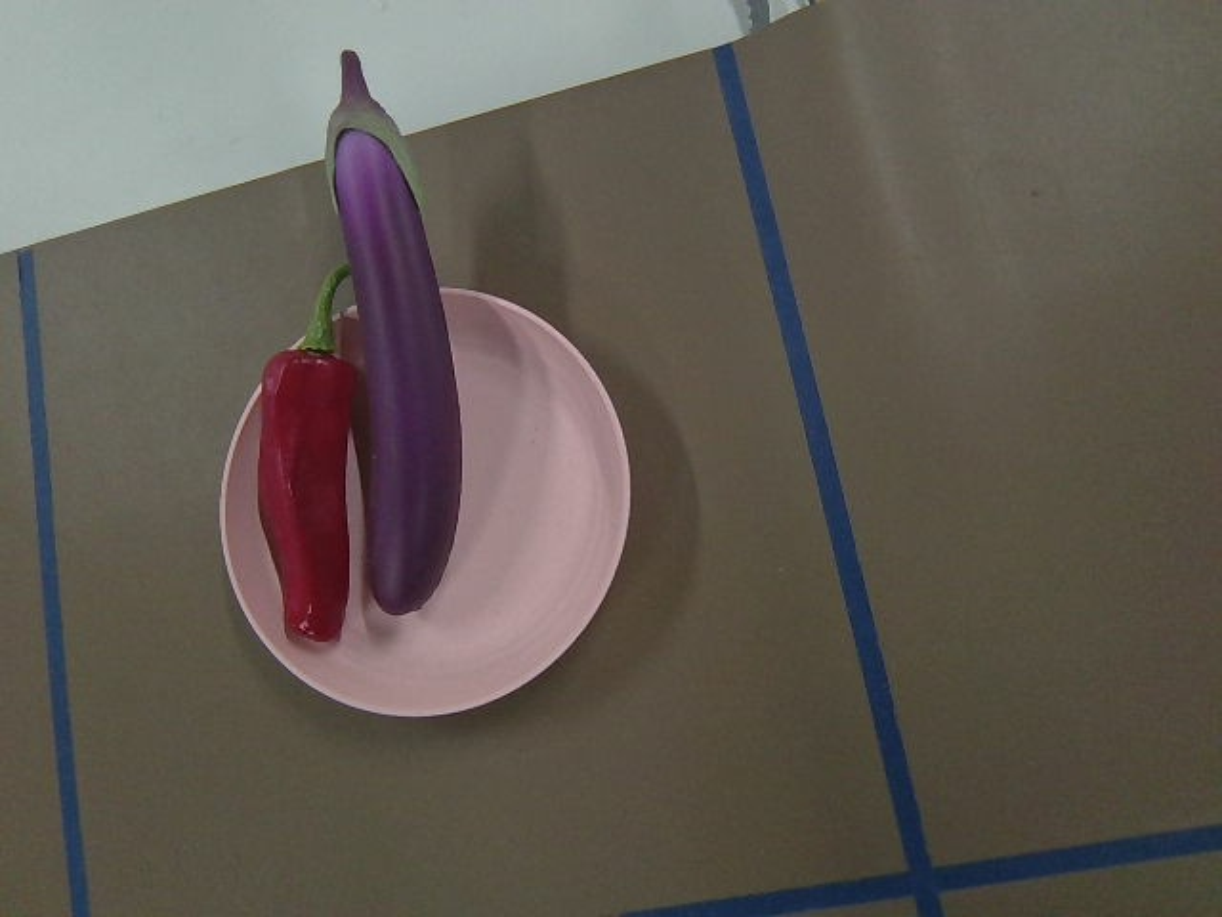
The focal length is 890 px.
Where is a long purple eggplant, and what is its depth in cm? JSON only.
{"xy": [413, 486], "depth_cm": 39.0}
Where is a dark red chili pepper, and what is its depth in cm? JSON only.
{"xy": [308, 381], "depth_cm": 40.9}
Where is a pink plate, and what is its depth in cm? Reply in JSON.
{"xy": [545, 457], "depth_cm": 42.6}
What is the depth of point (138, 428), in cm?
47.2
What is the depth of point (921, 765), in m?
0.38
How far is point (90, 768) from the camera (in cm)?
45.2
